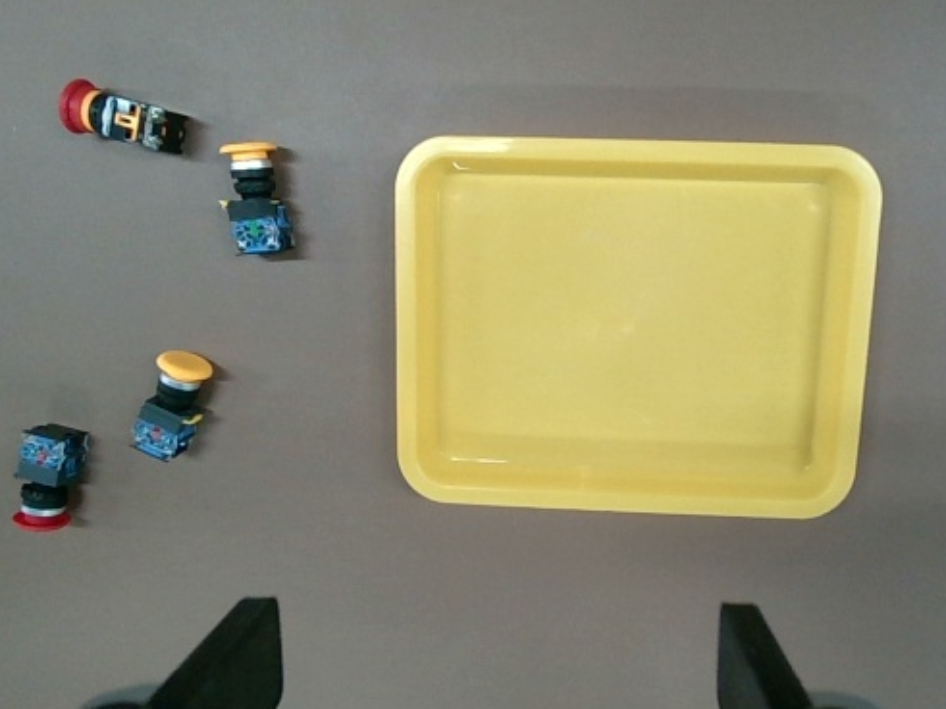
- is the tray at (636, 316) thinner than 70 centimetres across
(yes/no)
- Yes.
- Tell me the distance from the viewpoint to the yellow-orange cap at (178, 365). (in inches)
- 22 inches.
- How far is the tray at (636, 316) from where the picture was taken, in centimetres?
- 55 centimetres.
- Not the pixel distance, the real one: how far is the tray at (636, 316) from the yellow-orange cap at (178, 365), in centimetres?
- 35 centimetres.
